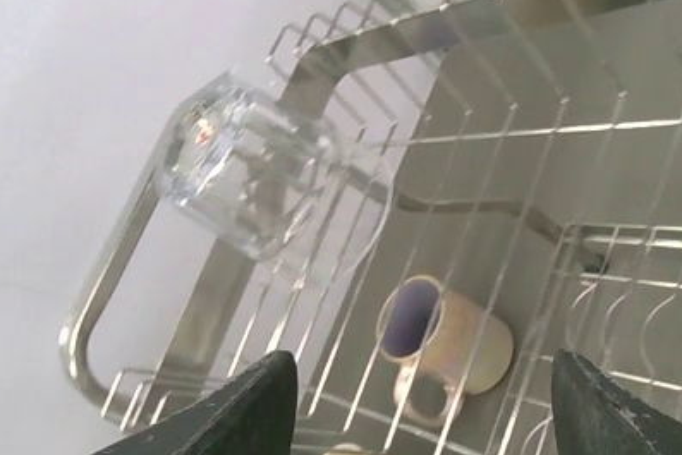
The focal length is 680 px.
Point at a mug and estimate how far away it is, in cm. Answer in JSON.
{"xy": [426, 330], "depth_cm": 61.0}
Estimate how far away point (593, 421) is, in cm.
11.2
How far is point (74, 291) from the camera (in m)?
0.761
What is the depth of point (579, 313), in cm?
65.1
